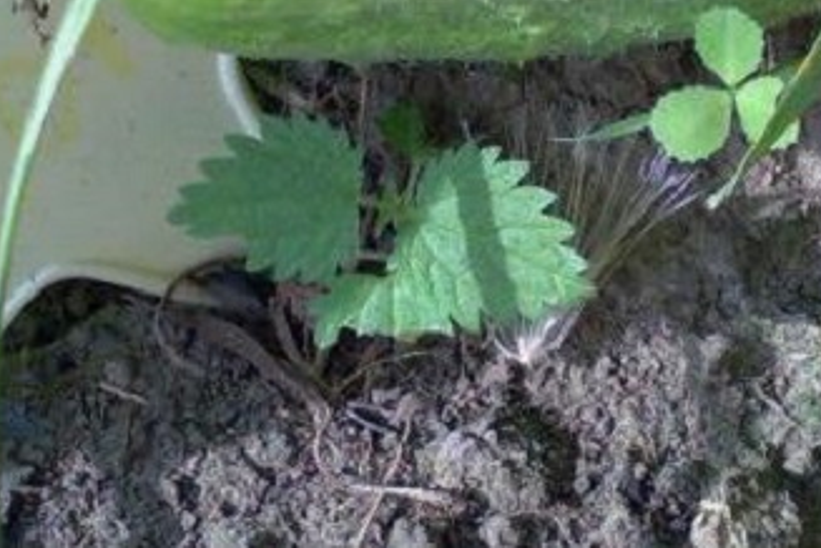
### how long is the thing, the young nettle seedling @ column 425, row 227
About 37 millimeters

